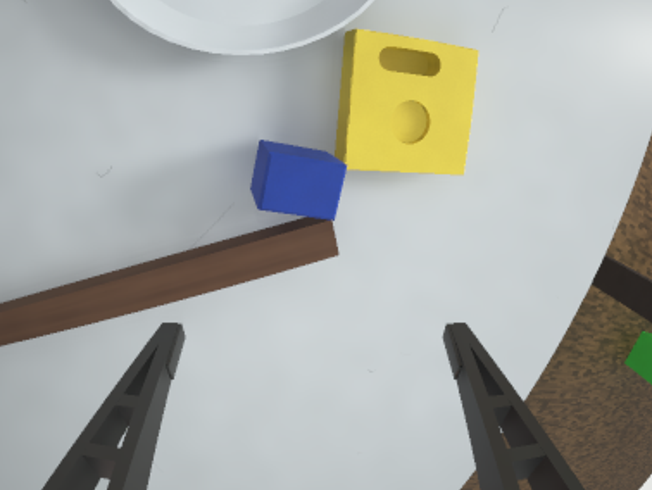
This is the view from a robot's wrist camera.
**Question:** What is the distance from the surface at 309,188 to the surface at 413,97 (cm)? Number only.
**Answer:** 6.7

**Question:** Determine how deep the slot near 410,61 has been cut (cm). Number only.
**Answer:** 1.3

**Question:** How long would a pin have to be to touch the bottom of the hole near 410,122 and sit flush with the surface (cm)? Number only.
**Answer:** 0.4

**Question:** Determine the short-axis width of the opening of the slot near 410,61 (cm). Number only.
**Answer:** 1.1

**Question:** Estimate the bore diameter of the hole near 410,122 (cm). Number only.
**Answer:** 2.0

